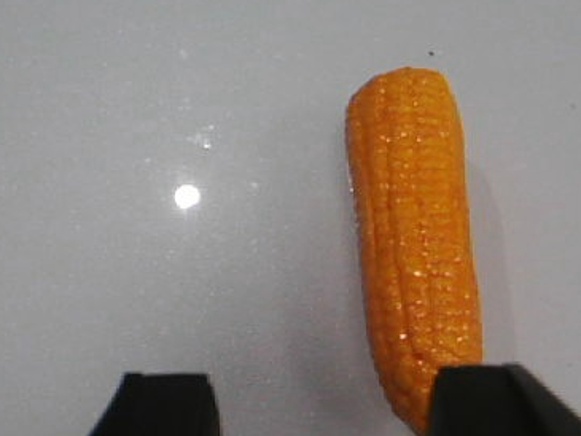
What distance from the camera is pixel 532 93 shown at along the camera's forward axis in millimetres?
329

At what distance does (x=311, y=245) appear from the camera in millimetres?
310

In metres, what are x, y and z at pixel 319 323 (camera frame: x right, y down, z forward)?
(0.011, 0.040, 0.295)

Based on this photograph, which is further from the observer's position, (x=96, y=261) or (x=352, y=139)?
(x=96, y=261)

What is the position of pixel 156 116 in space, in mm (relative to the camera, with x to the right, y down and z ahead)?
(-60, -45, 351)

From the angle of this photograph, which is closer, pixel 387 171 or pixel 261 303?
pixel 387 171

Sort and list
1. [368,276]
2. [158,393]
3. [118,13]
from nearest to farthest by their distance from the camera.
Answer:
[158,393] < [368,276] < [118,13]

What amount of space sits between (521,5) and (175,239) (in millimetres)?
186

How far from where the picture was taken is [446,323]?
0.249m

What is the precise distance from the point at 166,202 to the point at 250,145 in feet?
0.143

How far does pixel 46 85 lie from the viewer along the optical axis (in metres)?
0.368

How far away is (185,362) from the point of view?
0.295 m

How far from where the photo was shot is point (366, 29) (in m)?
0.358

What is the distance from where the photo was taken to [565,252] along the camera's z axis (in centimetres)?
29.4

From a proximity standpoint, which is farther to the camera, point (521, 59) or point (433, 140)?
point (521, 59)

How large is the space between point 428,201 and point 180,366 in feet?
0.365

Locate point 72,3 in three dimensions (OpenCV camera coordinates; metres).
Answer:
(-0.108, -0.106, 0.391)

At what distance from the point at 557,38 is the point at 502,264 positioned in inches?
4.40

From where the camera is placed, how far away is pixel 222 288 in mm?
307

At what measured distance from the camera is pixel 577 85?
0.328m

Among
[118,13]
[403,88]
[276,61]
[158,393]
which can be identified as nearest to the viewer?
[158,393]

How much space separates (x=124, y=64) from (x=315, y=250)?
0.135 metres

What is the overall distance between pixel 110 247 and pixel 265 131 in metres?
0.082
